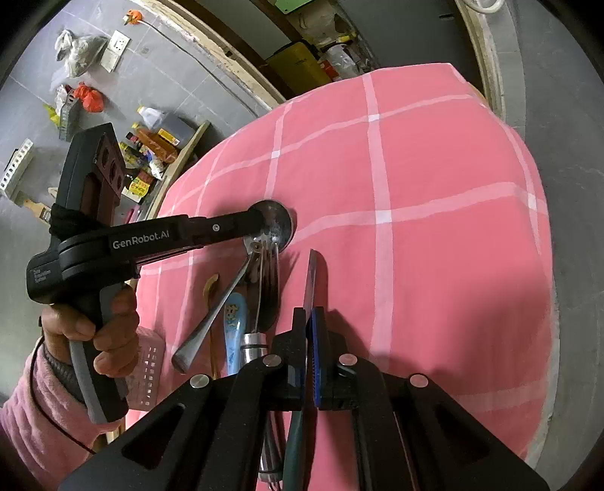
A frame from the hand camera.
### I want the one farther from the camera, the knife @ x=312, y=283 or the surface at x=139, y=199.
The surface at x=139, y=199

### distance the surface at x=317, y=206 and the surface at x=135, y=412
Measure in inches.
15.2 inches

### Point to a pink perforated basket, then give the depth in inches.
x=149, y=363, 8.3 inches

### Check whether the camera can see a blue cartoon-print spoon. Return a boolean.
True

### Give the 3D distance separating the surface at x=194, y=145 and the thin wooden utensil @ x=211, y=287. Measure in inches.
26.1 inches

